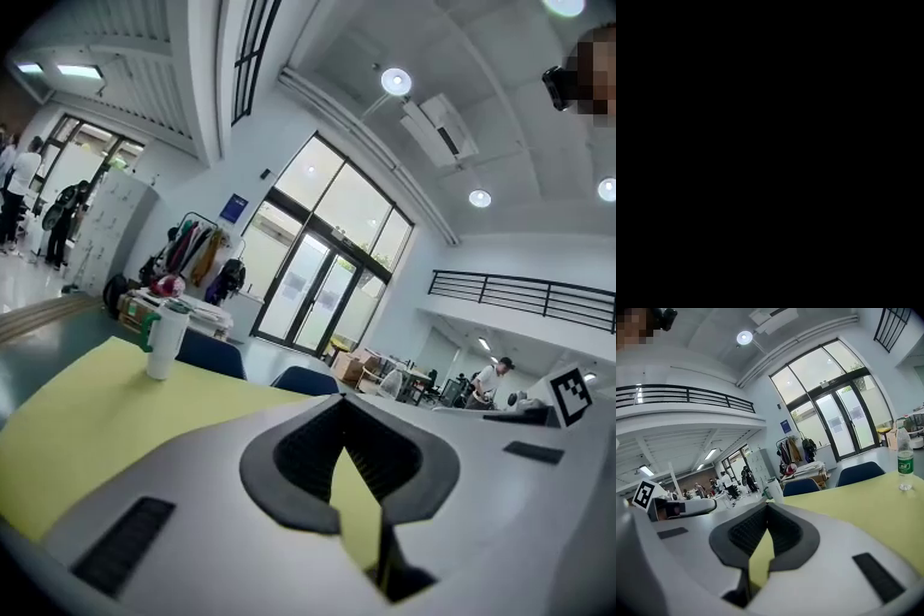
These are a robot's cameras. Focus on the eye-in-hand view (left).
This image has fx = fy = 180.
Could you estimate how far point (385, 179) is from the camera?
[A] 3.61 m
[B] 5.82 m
A
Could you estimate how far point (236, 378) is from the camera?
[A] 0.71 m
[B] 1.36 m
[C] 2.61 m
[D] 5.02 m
A
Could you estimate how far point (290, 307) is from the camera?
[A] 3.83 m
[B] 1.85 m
A
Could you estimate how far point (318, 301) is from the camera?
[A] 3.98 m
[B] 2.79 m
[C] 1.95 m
A
